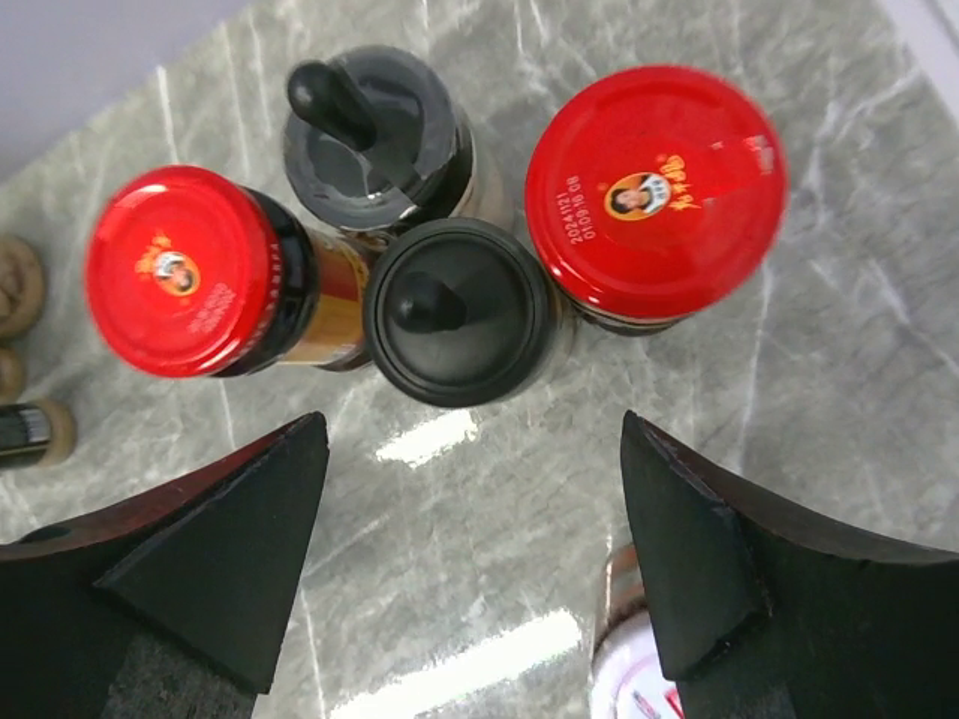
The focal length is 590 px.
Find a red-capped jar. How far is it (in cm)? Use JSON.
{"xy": [657, 186], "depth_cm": 14.9}
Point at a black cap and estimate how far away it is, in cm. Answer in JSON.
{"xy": [460, 307], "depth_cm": 17.5}
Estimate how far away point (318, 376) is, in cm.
31.6
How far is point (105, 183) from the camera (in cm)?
34.5
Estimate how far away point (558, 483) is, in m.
0.290
